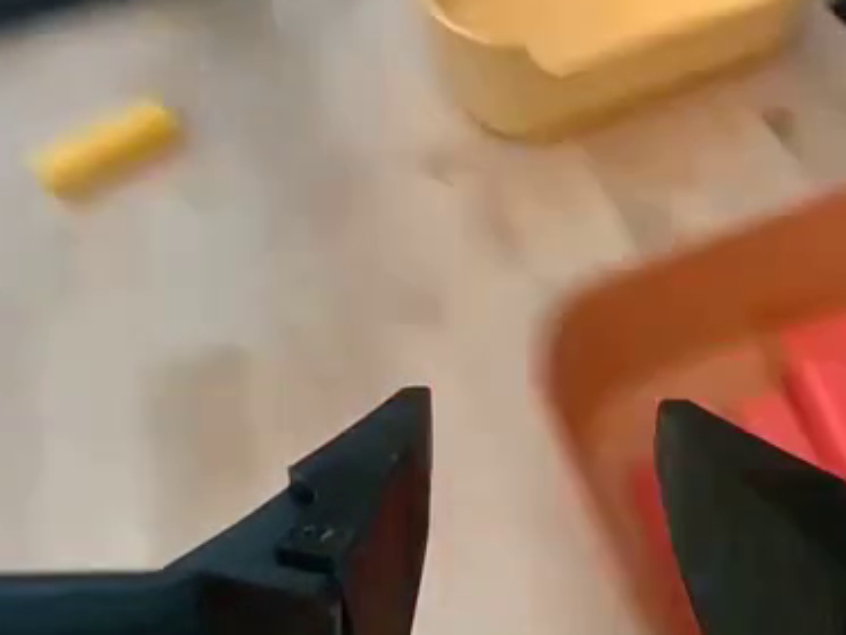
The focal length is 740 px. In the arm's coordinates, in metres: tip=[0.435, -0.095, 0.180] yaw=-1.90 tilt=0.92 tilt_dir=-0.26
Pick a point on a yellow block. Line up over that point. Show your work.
Yellow block: pixel (85, 162)
Going straight down, the gripper lands at: (573, 628)
Gap right in the image ≈ -0.241 m
Gap up in the image ≈ 0.223 m
Image right, in the arm's axes = (cos(yaw), sin(yaw)) = (cos(-1.90), sin(-1.90)) = (-0.323, -0.946)
Image up, in the arm's axes = (-sin(yaw), cos(yaw)) = (0.946, -0.323)
Move = gap right * image right + gap up * image up = -0.241 * (-0.323, -0.946) + 0.223 * (0.946, -0.323) = (0.289, 0.156) m
Target = tip + move = (0.435, -0.095) + (0.289, 0.156) = (0.724, 0.061) m
Length of the move = sqrt(0.289^2 + 0.156^2) = 0.328 m
Lined up before moving (within 0.02 m)? 0.328 >= 0.02, so no
